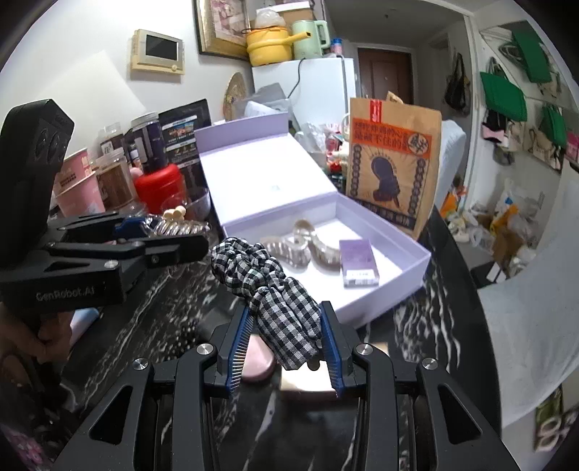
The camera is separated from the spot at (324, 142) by 54.4 centimetres.
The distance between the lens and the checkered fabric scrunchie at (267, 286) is 11.5 centimetres.
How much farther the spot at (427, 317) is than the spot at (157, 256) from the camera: 12.5 centimetres.
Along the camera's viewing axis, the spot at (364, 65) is 257.7 centimetres out.
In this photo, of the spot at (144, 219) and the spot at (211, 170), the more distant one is the spot at (211, 170).
